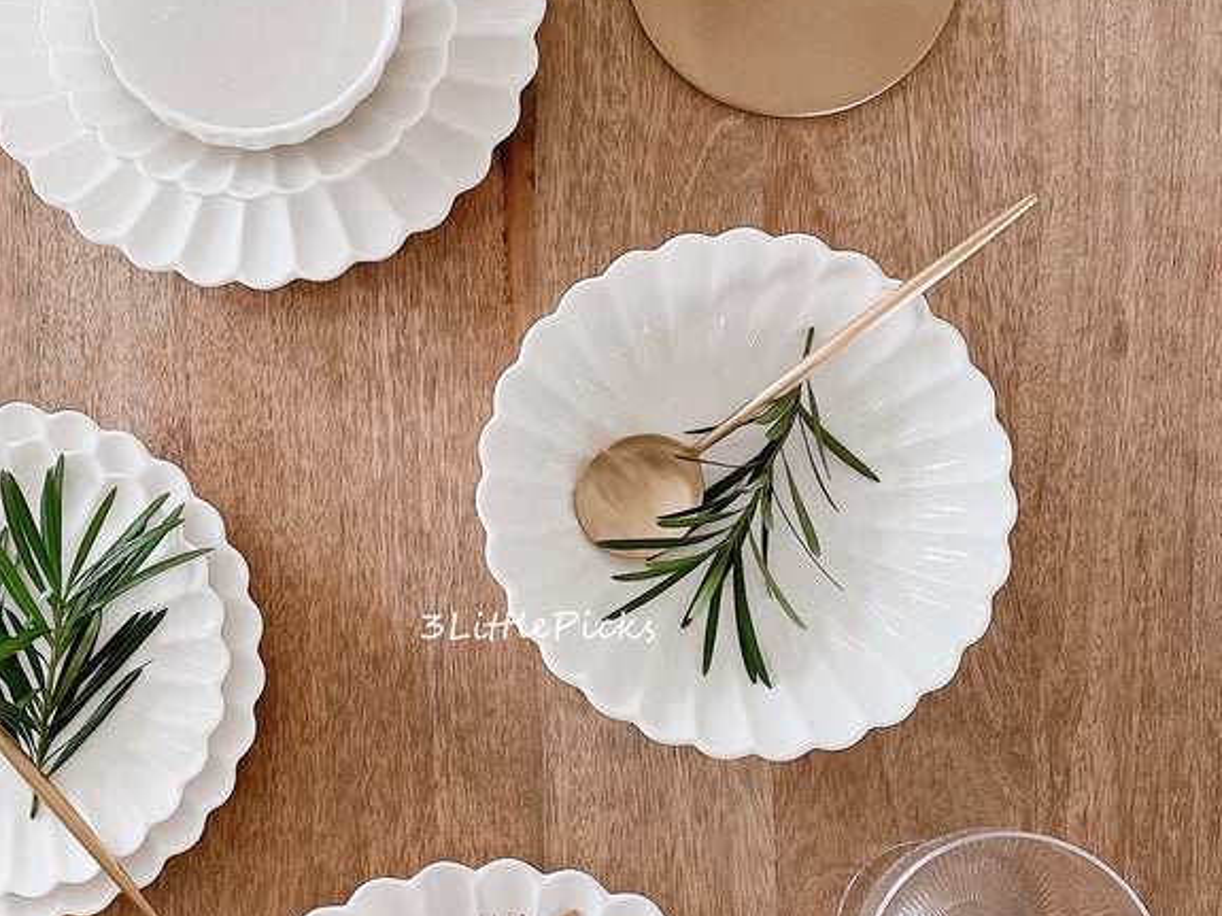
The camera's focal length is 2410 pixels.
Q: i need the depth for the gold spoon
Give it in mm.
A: about 892 millimetres
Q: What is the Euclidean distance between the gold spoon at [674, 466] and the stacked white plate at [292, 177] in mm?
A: about 178 millimetres
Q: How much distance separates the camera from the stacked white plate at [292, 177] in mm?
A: about 893 millimetres
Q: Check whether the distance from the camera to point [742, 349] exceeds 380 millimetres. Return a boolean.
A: true
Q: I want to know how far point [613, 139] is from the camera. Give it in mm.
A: about 942 millimetres
